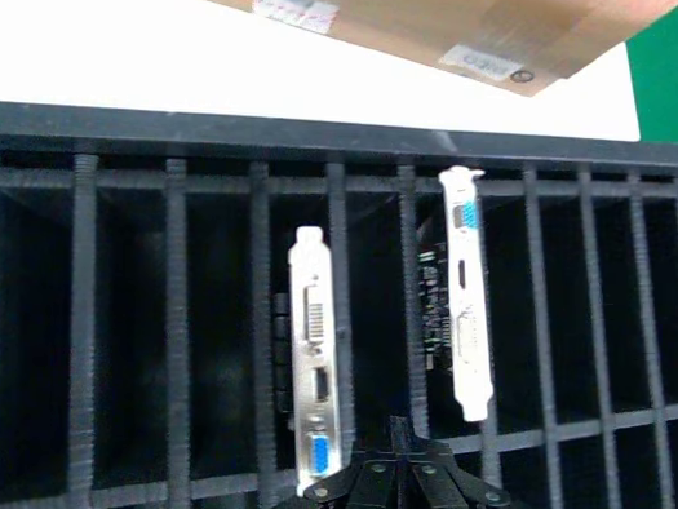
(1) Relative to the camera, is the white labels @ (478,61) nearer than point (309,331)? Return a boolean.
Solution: False
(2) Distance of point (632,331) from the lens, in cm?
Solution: 30.5 cm.
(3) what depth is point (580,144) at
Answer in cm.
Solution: 27.8 cm.
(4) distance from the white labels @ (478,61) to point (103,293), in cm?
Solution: 32.5 cm.
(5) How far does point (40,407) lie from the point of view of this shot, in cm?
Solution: 26.2 cm.
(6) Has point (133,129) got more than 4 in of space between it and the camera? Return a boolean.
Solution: True
